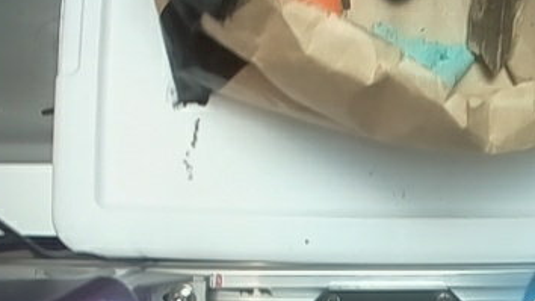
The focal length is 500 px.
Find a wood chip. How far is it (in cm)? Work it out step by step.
Location: (496, 15)
Edge pixels: (469, 12), (514, 15)
Size in pixels = √((514 - 469)² + (15 - 12)²) = 45 px
Real size ≈ 2.8 cm
Distance = focal length · real size / size in pixels = 500 · 2.8 / 45 = 31.1 cm
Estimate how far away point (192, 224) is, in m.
0.29
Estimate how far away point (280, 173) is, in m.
0.30
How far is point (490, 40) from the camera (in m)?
0.30
